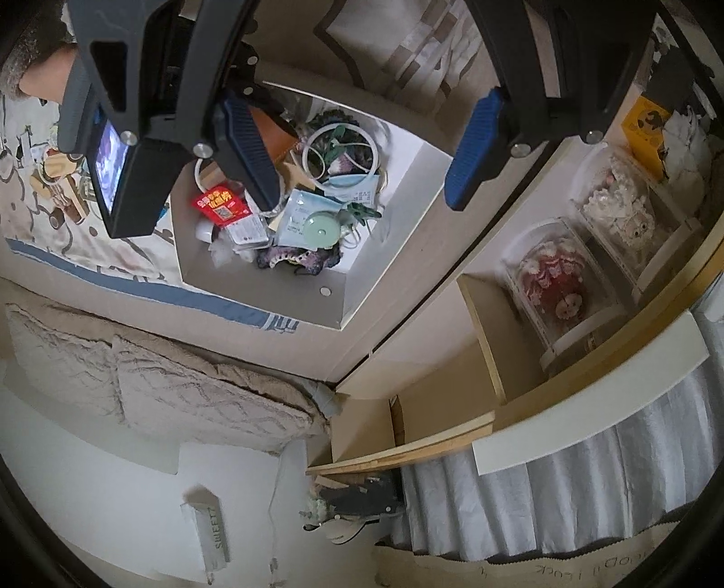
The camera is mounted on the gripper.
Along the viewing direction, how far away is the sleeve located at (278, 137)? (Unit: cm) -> 22.2 cm.
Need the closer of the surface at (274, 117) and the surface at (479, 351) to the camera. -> The surface at (274, 117).
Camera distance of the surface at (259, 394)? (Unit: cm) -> 77.4 cm.
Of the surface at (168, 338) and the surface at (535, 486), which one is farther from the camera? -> The surface at (168, 338).
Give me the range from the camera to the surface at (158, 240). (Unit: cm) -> 41.5 cm.
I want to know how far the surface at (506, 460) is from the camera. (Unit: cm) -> 24.7 cm.
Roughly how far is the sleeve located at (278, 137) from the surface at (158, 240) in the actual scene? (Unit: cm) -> 36.7 cm.
